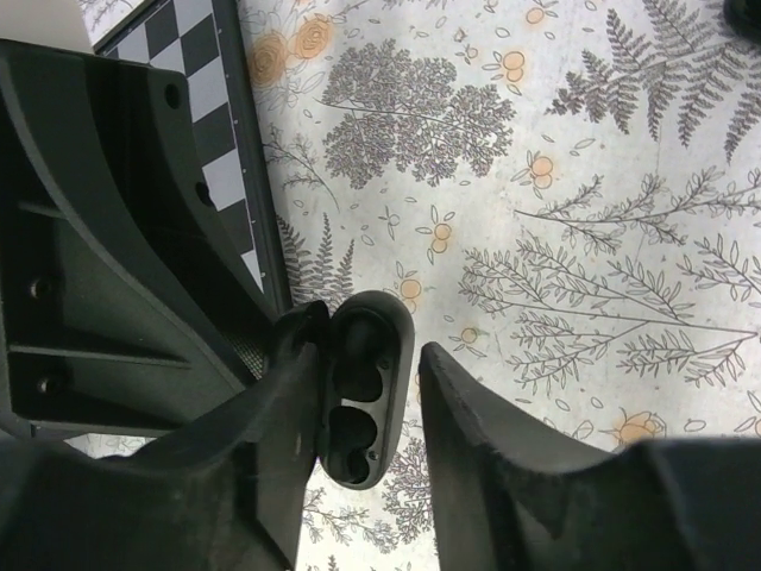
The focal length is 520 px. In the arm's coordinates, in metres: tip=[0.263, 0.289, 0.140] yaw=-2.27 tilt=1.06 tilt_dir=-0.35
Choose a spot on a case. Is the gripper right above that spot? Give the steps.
Case: pixel (365, 394)
Going straight down, the gripper lands at: (368, 354)
Offset right in the picture ≈ -0.003 m
Offset up in the picture ≈ -0.012 m
Picture right, in the arm's axes = (cos(yaw), sin(yaw)) = (cos(-2.27), sin(-2.27)) = (-0.644, -0.765)
Picture up, in the arm's axes = (-sin(yaw), cos(yaw)) = (0.765, -0.644)
Move = offset right × picture right + offset up × picture up = -0.003 × (-0.644, -0.765) + (-0.012) × (0.765, -0.644) = (-0.007, 0.010) m
Goal = tip + move = (0.263, 0.289) + (-0.007, 0.010) = (0.256, 0.299) m
Length of the move = √((-0.007)² + 0.010²) = 0.012 m
Lined up (within 0.02 m)? 0.012 < 0.02, so yes
